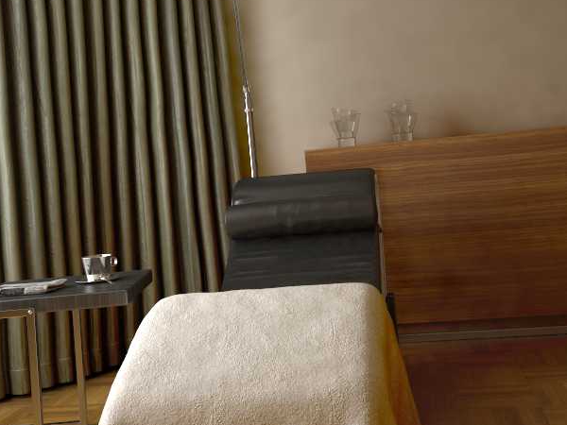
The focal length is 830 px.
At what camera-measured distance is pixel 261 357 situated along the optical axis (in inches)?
76.5

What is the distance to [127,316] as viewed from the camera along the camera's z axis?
3889mm

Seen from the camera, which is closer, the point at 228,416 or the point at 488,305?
the point at 228,416

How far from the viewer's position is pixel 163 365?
1967 millimetres

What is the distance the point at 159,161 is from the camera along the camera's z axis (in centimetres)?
392

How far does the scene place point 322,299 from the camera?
2139mm

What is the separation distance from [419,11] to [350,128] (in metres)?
0.77

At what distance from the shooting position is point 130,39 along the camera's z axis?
3833 millimetres

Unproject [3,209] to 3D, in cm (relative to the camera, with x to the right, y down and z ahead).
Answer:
(-115, -1, 343)

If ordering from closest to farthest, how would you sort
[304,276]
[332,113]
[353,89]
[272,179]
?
[304,276], [272,179], [332,113], [353,89]

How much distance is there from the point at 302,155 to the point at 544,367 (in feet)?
5.32

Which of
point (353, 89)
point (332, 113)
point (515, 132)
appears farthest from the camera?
point (353, 89)

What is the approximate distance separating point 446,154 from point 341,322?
1.92 m

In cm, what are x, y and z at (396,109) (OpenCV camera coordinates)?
(53, -48, 391)

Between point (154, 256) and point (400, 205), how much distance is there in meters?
1.15

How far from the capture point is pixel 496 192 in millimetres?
3761

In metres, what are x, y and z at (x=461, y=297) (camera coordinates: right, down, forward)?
(0.79, 0.37, 3.82)

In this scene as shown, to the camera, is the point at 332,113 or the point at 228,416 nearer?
the point at 228,416

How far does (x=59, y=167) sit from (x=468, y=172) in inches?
71.5

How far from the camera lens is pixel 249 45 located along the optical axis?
431 centimetres

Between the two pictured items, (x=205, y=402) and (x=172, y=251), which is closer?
(x=205, y=402)

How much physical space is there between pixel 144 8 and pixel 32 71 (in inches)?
25.6

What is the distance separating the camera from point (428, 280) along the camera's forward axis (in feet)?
12.6
